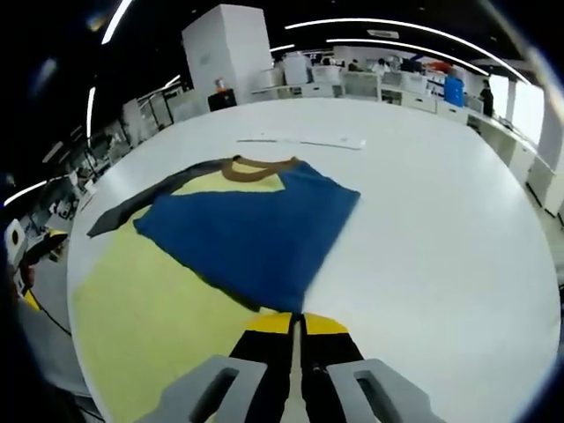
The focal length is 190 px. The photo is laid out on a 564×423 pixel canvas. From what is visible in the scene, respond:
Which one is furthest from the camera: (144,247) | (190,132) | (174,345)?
(190,132)

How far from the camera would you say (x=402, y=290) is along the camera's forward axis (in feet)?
0.403

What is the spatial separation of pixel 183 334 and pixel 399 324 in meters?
0.169

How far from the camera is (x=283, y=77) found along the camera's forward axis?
184.7 centimetres

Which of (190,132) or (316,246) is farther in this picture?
(190,132)

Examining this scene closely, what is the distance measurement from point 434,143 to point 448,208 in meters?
0.256

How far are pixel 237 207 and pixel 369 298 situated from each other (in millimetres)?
166

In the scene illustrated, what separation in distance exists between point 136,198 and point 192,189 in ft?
0.629

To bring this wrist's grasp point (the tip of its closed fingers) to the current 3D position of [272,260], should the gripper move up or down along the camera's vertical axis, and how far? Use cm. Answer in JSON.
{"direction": "up", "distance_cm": 2.8}

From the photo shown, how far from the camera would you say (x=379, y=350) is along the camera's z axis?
0.097 meters

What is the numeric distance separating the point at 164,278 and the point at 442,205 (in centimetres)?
33.2

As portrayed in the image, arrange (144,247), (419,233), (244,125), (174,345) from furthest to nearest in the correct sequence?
(244,125), (144,247), (419,233), (174,345)

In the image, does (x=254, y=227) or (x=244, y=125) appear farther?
(x=244, y=125)

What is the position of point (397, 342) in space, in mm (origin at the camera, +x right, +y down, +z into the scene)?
(72, 80, 97)

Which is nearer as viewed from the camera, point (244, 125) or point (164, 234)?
point (164, 234)

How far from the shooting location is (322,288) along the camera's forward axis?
0.137 metres

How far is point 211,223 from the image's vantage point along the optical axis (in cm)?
19.8

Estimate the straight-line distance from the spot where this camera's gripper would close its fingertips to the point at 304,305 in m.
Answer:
0.004

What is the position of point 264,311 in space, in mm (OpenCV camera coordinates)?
(-20, 61, 124)

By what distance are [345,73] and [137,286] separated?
227.3 centimetres

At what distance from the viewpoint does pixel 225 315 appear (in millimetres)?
128

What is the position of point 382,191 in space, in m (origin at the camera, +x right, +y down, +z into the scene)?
(0.108, -0.044, 0.206)

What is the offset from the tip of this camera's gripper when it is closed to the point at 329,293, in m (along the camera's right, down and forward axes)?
(0.016, -0.005, 0.005)

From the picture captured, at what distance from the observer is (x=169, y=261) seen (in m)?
0.173

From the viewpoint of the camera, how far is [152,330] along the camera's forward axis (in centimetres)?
11.8

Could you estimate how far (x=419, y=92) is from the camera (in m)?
1.241

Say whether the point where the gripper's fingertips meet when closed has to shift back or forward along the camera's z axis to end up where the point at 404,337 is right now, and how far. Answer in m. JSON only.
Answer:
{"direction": "back", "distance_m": 0.030}
